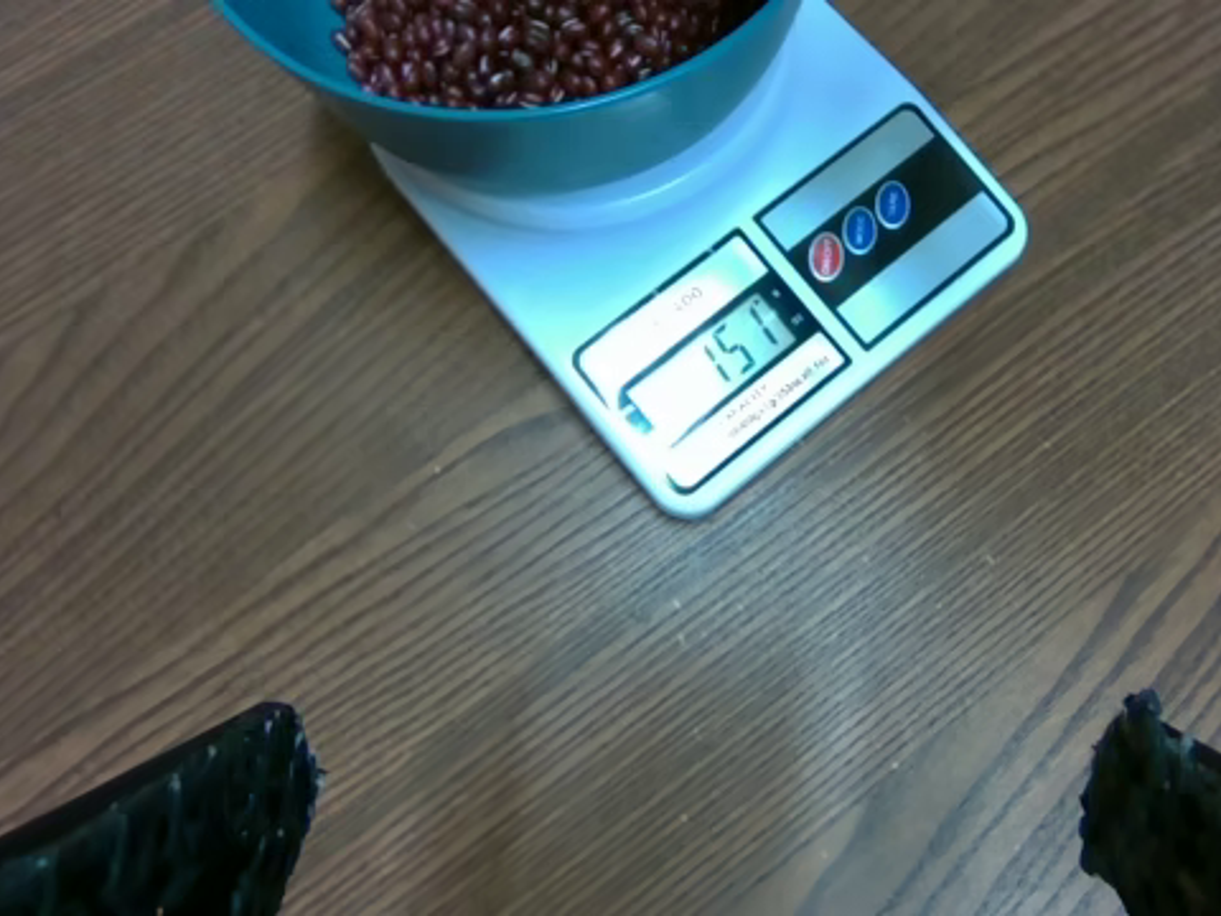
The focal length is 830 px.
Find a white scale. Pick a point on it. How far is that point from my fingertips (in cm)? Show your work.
Where the fingertips would meet: pixel (707, 754), depth ≈ 9.5 cm
White scale: pixel (716, 288), depth ≈ 25.7 cm
Forward = object depth − fingertip depth = 25.7 − 9.5 = 16.2 cm
Right of the fingertips ≈ 0.1 cm
Down from the fingertips ≈ -8.7 cm
Distance = √(forward² + right² + down²) = √(16.2² + 0.1² + (-8.7)²) = 18.4 cm
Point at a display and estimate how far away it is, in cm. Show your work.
Location: (749, 339)
Edges: (644, 419), (778, 314)
Span in pixels = √((778 − 644)² + (419 − 314)²) = 170 px
Real span ≈ 5.3 cm
Distance from the camera = focal length × real span ÷ span in pixels = 830 × 5.3 ÷ 170 = 25.9 cm
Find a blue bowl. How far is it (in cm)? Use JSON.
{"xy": [563, 148], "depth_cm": 19.7}
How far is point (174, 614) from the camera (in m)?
0.252
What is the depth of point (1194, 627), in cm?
25.2
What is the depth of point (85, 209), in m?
0.286
